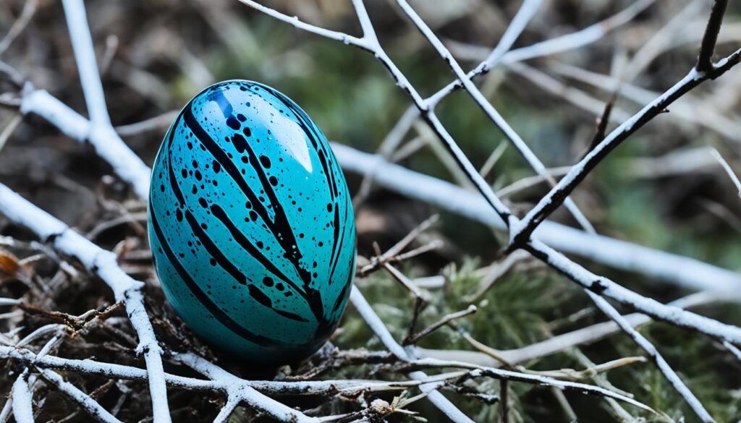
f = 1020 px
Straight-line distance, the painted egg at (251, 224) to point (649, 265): 14.1 cm.
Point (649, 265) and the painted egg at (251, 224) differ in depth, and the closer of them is the painted egg at (251, 224).
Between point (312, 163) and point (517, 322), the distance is 8.9 cm.
